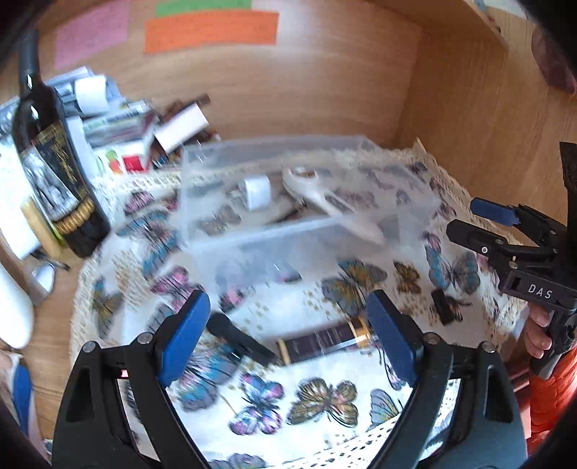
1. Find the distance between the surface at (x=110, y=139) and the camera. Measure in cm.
Estimated at 18.0 cm.
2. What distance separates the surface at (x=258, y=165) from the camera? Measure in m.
The camera is 0.317 m from the surface at (x=258, y=165).
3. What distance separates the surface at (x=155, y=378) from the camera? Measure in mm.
The depth is 48 mm.
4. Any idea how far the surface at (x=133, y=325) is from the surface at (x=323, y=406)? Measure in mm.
About 171 mm apart.
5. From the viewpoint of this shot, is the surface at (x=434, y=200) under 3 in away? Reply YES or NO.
NO
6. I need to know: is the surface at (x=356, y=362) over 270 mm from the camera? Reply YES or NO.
NO
